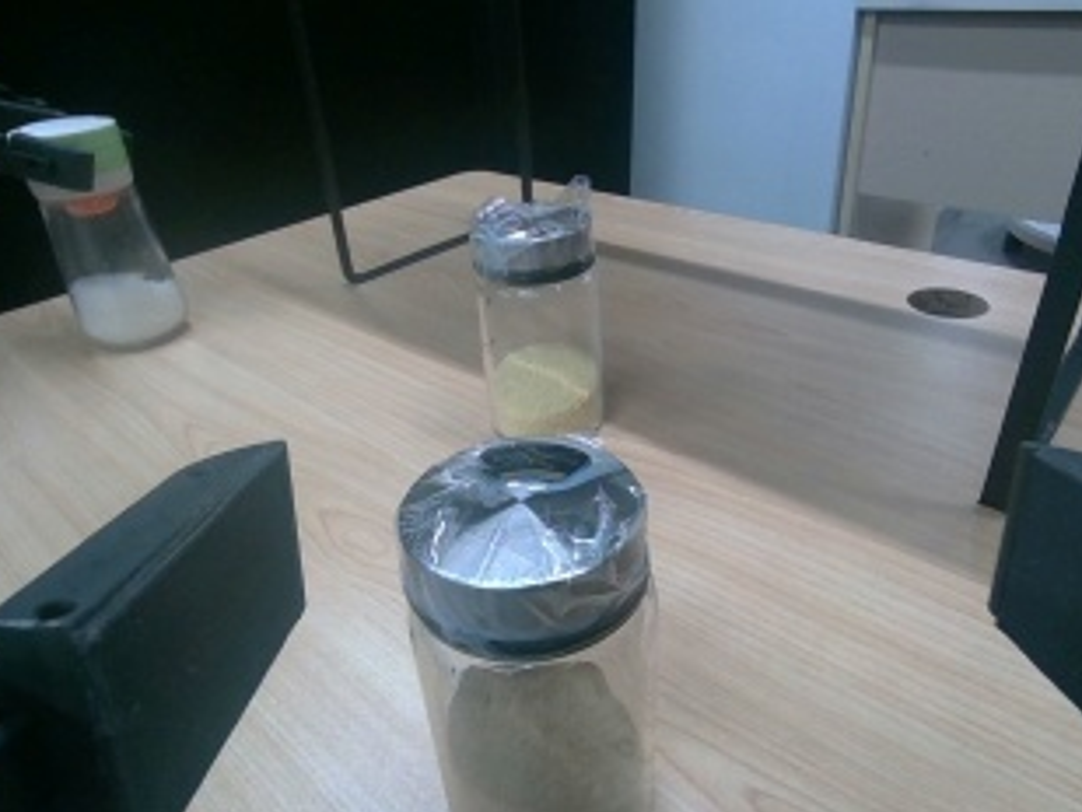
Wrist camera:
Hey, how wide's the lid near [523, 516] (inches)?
Roughly 2.1 inches.

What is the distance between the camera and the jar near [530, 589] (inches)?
Somewhere near 6.0 inches.

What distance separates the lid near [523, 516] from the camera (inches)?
It's about 6.6 inches away.

